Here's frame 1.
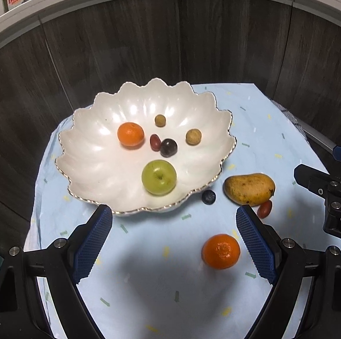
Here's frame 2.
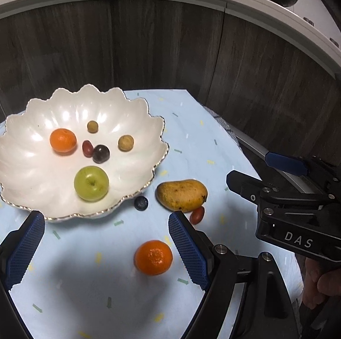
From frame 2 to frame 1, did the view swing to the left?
Yes
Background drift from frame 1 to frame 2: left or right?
Left
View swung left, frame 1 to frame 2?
No
